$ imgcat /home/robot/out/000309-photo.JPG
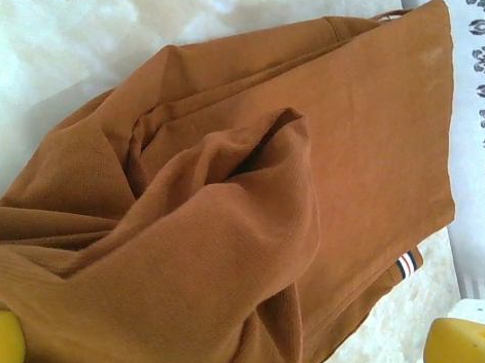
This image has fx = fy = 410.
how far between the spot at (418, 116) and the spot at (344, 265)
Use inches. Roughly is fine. 5 inches
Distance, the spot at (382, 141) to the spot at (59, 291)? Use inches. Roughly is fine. 9 inches
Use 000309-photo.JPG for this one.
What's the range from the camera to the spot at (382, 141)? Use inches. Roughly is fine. 11 inches
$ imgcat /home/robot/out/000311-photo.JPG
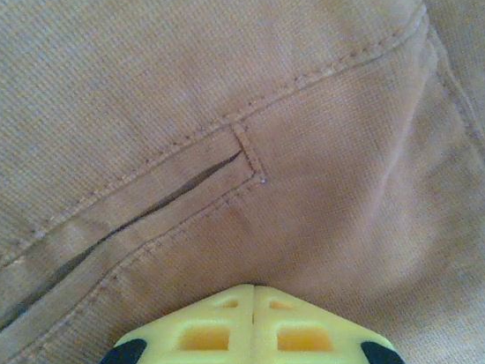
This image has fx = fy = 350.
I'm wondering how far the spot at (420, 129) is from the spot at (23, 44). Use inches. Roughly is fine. 4 inches
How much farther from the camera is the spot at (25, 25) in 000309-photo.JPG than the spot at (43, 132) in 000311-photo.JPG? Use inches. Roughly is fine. 4 inches
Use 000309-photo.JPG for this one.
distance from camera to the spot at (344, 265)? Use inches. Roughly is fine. 11 inches
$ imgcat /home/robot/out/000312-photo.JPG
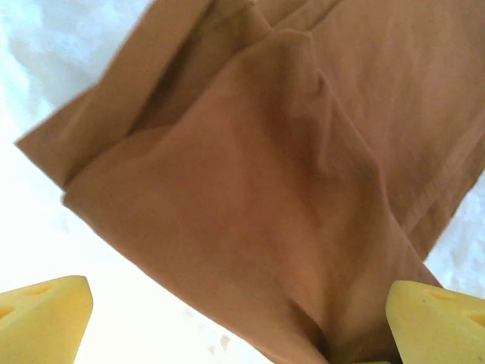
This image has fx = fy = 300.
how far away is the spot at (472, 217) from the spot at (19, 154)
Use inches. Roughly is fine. 17 inches
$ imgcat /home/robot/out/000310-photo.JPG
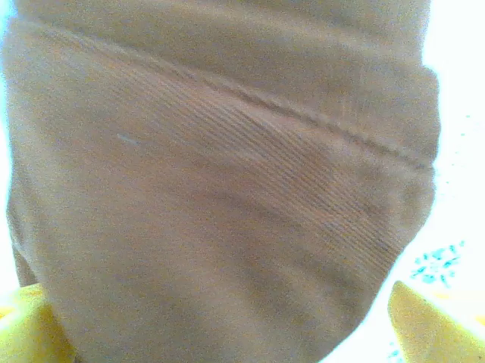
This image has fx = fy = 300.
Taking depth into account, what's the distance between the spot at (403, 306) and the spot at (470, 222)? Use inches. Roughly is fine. 23 inches
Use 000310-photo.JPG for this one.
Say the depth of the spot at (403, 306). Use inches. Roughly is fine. 3 inches
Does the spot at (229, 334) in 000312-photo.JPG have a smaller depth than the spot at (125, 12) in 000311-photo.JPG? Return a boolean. false
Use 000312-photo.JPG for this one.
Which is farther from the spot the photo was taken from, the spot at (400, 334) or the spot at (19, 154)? the spot at (19, 154)
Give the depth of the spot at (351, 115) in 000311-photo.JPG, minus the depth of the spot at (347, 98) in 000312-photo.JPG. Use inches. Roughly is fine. -6 inches
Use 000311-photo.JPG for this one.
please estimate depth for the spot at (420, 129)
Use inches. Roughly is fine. 3 inches
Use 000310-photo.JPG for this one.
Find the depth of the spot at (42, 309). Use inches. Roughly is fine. 3 inches
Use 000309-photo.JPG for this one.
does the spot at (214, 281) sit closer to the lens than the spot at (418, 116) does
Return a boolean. true
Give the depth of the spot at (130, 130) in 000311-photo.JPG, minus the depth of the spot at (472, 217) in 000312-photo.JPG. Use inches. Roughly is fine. -11 inches
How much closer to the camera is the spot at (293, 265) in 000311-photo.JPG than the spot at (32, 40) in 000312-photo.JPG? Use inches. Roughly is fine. 3 inches
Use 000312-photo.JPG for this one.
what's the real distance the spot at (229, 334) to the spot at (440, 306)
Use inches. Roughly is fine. 7 inches
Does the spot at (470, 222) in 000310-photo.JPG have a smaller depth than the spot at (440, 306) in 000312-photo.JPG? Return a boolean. false
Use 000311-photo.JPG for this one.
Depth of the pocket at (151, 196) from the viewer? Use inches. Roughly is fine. 3 inches
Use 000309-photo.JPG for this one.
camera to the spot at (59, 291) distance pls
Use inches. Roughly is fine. 3 inches
